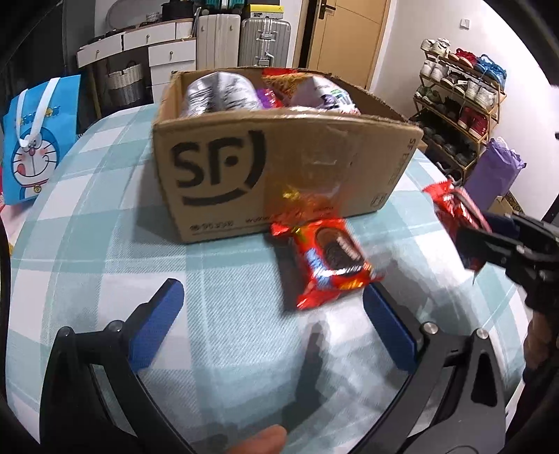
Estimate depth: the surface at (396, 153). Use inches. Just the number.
8
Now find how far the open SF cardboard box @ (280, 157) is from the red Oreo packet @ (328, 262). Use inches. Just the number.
4
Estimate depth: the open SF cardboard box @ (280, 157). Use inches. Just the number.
7
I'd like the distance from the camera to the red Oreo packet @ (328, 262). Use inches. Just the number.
7
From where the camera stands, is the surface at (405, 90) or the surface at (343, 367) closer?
surface at (343, 367)
